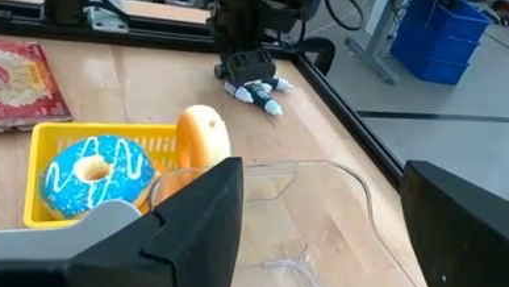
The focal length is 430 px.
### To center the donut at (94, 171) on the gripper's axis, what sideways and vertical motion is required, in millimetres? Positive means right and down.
(-155, 111)

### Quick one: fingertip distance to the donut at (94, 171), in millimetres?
270

